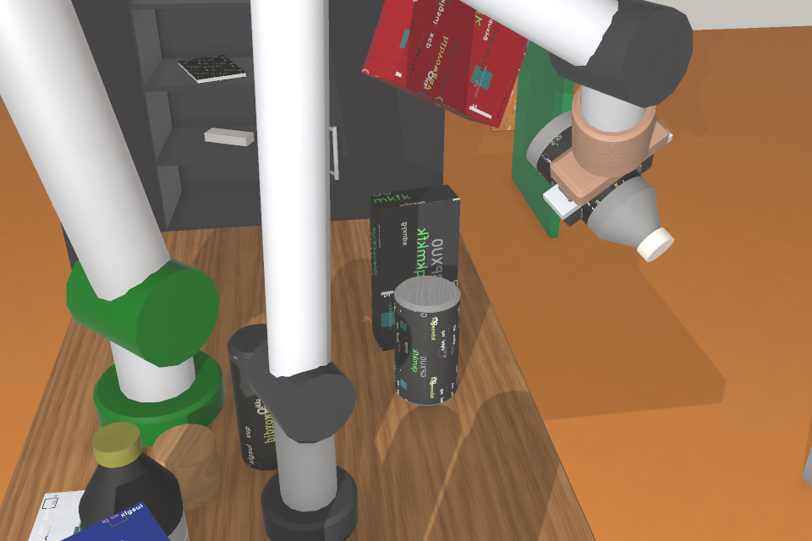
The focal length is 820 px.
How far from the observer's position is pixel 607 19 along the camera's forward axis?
50.4cm

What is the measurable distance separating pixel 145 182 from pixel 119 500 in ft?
5.98

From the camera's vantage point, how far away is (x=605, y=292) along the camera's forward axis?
2501mm

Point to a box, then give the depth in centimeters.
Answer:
(409, 246), 87.4 centimeters

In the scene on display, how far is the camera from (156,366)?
0.78 metres

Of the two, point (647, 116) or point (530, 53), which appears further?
point (530, 53)

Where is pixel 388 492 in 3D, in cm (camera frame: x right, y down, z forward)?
(-1.6, 20.0, 74.2)

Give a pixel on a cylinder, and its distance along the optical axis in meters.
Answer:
(191, 462), 0.700 meters

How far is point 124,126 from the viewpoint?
2109mm

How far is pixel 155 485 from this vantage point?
0.55 meters

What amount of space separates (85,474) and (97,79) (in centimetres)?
36.3

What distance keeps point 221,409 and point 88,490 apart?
28.6 cm

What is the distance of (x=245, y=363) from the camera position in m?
0.70

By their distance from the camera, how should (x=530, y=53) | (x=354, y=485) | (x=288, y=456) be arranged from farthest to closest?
1. (x=530, y=53)
2. (x=354, y=485)
3. (x=288, y=456)

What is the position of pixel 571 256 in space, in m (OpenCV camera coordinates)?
(0.541, -0.046, 2.694)

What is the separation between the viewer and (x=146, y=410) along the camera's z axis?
78.7cm

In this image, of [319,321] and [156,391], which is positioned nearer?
[319,321]

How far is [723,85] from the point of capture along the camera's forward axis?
14.061 ft

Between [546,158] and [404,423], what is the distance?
0.974 ft
